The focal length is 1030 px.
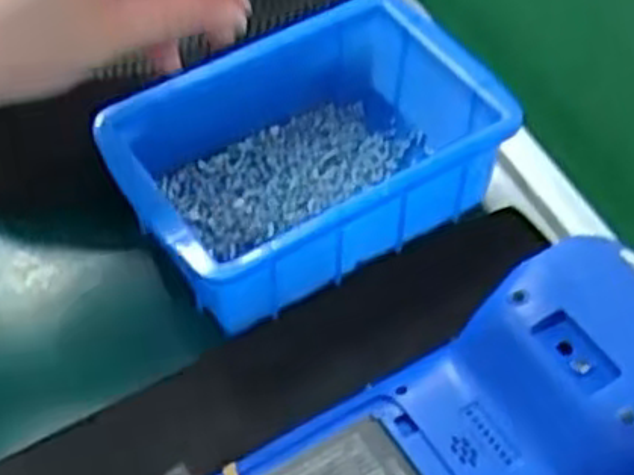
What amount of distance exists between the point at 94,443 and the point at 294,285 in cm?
9.5

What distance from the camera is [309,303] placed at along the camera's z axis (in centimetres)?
40.8

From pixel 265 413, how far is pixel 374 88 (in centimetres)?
17.1

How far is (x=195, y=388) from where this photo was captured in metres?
0.38

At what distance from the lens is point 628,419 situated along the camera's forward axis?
314 millimetres

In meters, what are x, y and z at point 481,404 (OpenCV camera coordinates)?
(0.056, 0.057, 0.347)

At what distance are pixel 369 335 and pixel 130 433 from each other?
99mm

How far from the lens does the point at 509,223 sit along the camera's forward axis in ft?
1.39

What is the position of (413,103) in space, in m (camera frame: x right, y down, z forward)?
(0.043, -0.060, 0.464)

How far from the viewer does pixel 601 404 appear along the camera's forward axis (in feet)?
1.04

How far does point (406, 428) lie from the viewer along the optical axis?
345 millimetres

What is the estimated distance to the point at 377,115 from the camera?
469mm

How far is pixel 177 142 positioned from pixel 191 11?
0.07 metres

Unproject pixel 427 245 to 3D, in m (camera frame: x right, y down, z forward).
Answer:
(0.045, 0.004, 0.425)

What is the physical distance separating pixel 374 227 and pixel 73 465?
141mm

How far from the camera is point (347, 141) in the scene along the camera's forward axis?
0.45 m

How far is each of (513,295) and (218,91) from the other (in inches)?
6.19

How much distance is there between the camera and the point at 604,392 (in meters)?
0.32
